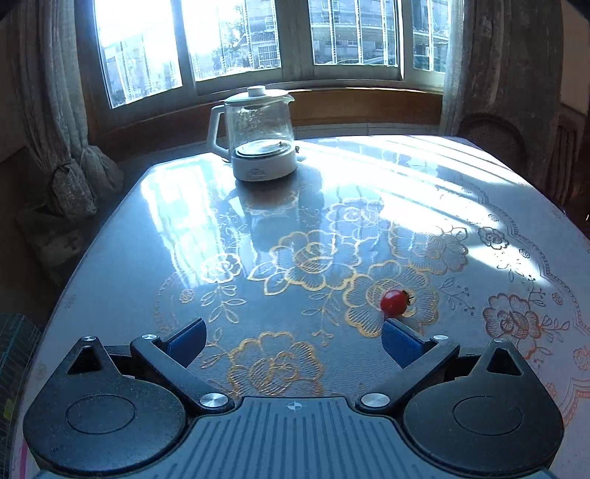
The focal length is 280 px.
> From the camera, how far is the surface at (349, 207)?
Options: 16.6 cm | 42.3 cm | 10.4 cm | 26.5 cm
42.3 cm
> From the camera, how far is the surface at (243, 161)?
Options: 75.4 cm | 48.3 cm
48.3 cm
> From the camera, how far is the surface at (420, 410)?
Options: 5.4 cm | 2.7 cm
5.4 cm
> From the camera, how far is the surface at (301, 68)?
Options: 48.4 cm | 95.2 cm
95.2 cm
